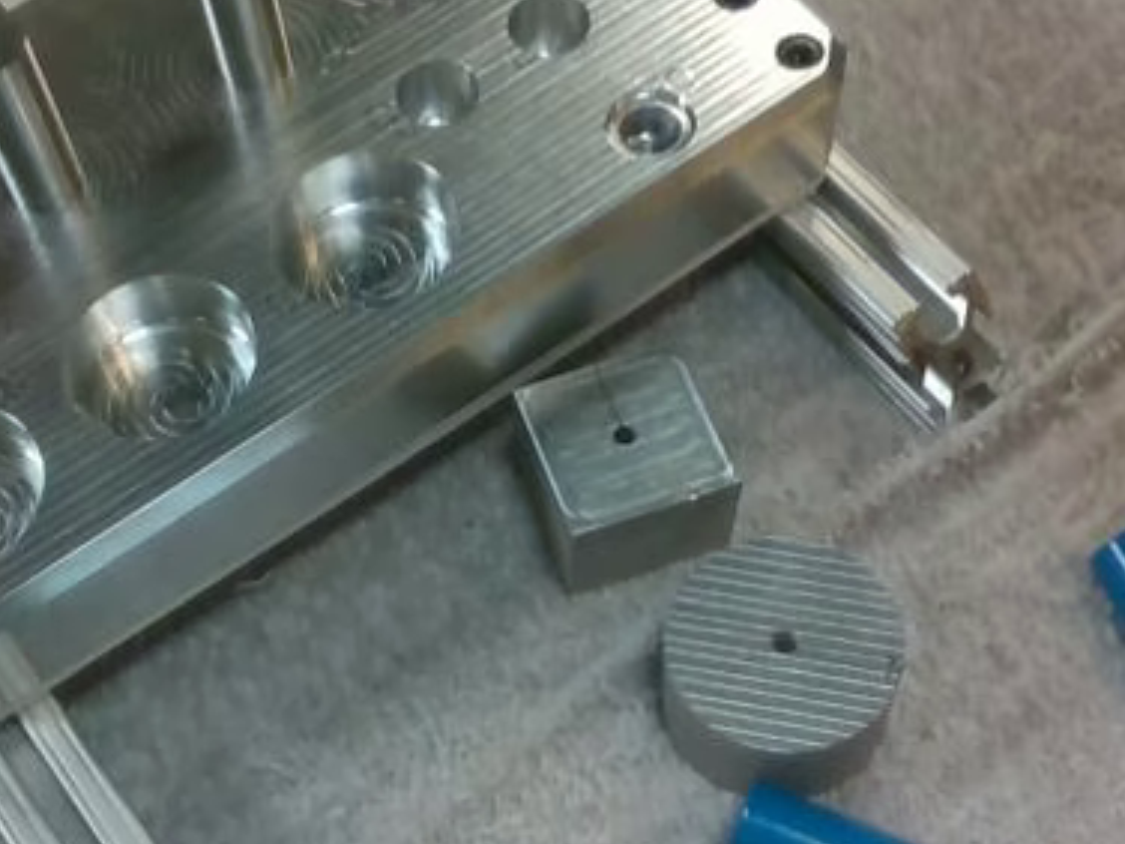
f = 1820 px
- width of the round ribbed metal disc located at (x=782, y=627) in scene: 4.7 centimetres
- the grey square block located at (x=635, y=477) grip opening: 4.0 centimetres
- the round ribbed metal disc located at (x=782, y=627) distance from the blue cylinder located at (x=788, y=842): 4.4 centimetres
